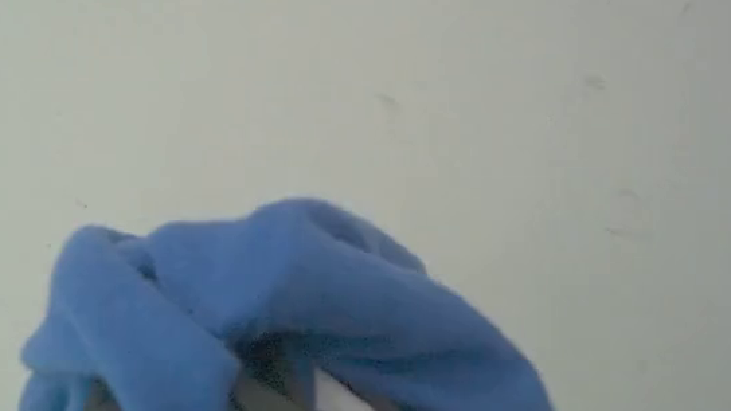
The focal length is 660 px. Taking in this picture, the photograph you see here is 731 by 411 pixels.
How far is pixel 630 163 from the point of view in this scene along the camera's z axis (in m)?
0.441

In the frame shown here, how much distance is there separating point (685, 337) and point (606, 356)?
0.052m

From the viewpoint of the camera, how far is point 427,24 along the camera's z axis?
40.3 cm

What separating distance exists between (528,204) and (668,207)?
0.088 meters

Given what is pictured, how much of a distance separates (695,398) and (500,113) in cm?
23.4

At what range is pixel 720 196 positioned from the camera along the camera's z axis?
1.497 feet

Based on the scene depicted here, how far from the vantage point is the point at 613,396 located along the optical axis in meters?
0.464

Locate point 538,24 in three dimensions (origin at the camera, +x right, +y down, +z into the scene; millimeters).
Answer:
(97, -104, 417)

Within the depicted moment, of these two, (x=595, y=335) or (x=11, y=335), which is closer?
(x=11, y=335)

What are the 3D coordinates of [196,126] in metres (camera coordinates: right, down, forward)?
(-0.099, -0.047, 0.384)

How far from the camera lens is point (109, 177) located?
379 mm

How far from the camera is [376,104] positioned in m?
0.404

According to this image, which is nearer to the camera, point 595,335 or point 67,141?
point 67,141

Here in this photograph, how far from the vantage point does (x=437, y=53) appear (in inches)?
16.02

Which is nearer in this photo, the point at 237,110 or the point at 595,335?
the point at 237,110

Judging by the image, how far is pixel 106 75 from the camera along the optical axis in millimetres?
369

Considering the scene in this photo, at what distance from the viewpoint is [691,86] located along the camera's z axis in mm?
441

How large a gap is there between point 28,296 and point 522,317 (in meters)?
0.312

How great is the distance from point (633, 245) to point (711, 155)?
0.230 ft

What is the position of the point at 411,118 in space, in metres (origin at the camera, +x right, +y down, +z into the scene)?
(0.026, -0.051, 0.410)

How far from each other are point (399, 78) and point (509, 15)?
7.2 cm
